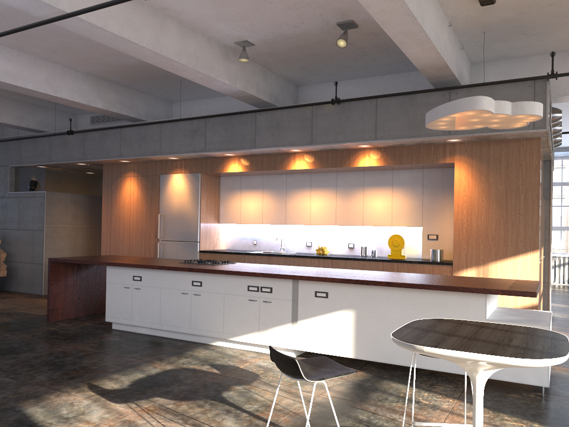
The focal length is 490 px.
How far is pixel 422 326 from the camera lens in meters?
2.77

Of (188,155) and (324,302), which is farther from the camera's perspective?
(188,155)

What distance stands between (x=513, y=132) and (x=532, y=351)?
445 cm

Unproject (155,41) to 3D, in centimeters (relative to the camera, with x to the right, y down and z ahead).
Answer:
(-172, -208, 562)

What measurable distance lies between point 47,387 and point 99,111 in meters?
5.61

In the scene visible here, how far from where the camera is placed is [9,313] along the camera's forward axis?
804cm

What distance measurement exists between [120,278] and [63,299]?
142cm

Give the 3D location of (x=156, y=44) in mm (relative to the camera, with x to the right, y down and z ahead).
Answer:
(-1704, -2063, 5640)

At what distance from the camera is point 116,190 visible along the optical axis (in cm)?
989

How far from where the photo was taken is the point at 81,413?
3.84 meters

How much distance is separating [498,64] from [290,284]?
4475 millimetres

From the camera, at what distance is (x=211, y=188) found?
9163 millimetres

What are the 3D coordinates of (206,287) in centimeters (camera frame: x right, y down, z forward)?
(-124, 79, 616)

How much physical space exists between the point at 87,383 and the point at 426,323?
132 inches

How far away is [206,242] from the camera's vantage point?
9055 mm

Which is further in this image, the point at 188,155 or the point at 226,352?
the point at 188,155

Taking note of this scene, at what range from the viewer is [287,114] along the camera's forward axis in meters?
7.53

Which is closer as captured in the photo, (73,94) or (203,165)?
(73,94)

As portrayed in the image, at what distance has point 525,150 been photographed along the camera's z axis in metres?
6.42

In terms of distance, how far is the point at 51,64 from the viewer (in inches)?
299

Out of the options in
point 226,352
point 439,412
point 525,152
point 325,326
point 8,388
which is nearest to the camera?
point 439,412

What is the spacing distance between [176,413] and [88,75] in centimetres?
641

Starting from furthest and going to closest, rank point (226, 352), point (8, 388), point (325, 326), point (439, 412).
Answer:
point (226, 352) → point (325, 326) → point (8, 388) → point (439, 412)
